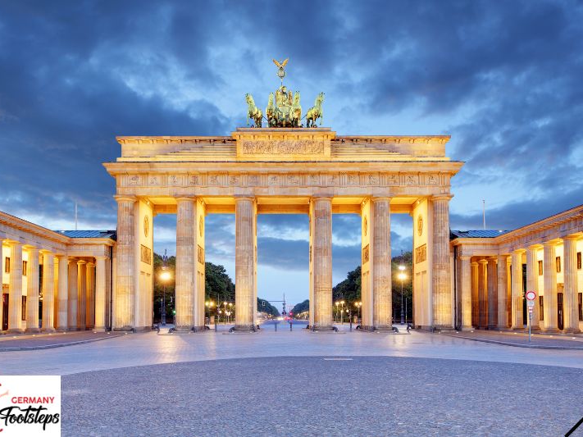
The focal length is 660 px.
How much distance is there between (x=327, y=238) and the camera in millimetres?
62092

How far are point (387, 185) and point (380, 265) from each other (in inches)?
294

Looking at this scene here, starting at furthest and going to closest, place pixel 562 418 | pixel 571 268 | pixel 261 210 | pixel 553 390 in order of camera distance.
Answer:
1. pixel 261 210
2. pixel 571 268
3. pixel 553 390
4. pixel 562 418

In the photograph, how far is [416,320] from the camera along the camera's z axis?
6664 centimetres

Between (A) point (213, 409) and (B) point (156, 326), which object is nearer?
(A) point (213, 409)

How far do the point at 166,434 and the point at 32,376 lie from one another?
564 cm

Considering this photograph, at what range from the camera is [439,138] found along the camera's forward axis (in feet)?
208

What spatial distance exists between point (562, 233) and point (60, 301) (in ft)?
148

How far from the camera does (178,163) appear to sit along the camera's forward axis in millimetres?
61156

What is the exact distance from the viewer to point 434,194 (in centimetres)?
6175

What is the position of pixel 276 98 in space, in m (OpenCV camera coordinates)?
(-1.46, -11.86, 65.36)

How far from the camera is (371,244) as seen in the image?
62.4m

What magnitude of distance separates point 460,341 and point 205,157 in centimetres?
3102

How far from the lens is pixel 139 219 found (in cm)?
6300

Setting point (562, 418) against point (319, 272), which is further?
point (319, 272)

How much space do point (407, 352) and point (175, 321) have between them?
33460 mm

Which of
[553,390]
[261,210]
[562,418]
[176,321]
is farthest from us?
[261,210]

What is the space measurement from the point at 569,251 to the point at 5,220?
42.5 m

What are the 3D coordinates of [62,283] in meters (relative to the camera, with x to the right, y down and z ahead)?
(-22.08, 6.25, 63.35)

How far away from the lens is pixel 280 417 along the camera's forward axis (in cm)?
1283

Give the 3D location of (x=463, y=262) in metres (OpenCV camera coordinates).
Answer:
(16.58, 4.26, 63.83)

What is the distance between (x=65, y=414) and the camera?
43.0 feet

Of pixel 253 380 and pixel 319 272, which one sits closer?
pixel 253 380
